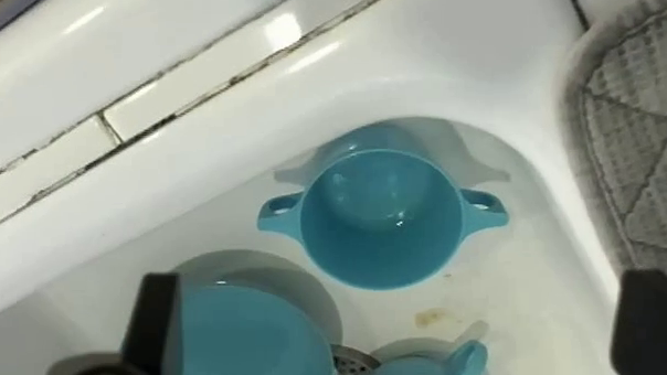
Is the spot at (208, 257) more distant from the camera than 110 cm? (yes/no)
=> No.
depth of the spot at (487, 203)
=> 48.6 cm.
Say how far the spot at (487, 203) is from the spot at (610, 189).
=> 19.0 cm.
